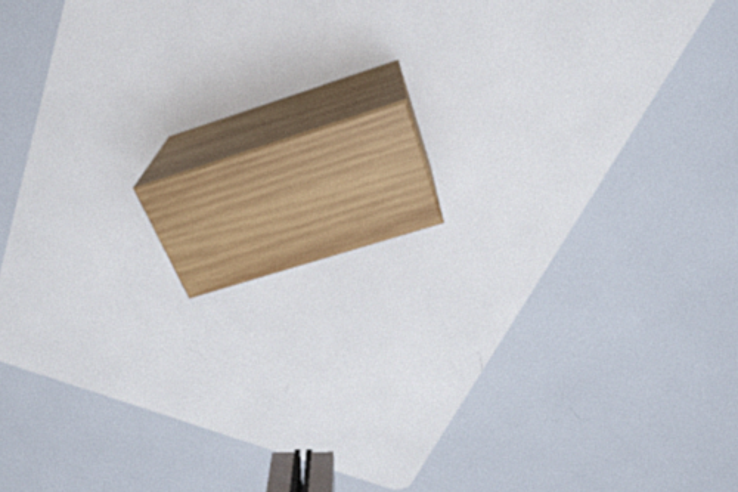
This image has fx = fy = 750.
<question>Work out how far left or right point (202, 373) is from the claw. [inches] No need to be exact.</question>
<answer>3 left</answer>
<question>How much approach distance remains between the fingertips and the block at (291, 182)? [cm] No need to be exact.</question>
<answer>19</answer>
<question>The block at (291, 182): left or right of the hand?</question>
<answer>left</answer>
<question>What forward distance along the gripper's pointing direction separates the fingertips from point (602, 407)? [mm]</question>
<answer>262</answer>
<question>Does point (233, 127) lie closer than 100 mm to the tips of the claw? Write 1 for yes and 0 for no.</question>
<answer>0</answer>
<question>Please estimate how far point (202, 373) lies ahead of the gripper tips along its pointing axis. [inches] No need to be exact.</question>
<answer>10</answer>
